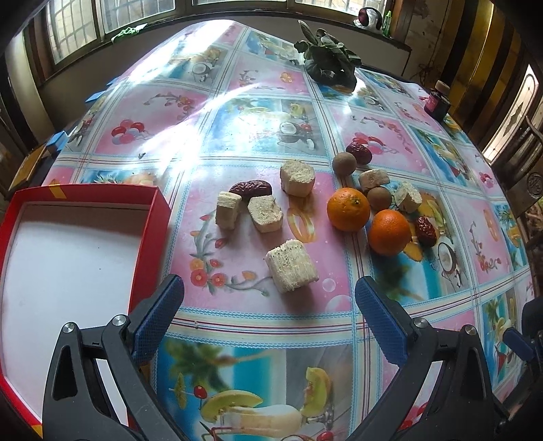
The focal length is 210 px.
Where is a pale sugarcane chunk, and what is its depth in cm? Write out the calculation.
Position in the image: (293, 270)
Endpoints: (282, 244), (299, 287)
Apparent span = √((299 − 282)² + (287 − 244)²) = 46 px
Real span ≈ 2.7 cm
Depth = focal length × real span ÷ apparent span = 210 × 2.7 ÷ 46 = 12.3 cm
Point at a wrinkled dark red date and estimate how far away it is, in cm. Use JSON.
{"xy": [427, 236], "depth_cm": 14.7}
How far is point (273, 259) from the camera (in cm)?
12.1
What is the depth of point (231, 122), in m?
0.222
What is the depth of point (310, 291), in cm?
13.3
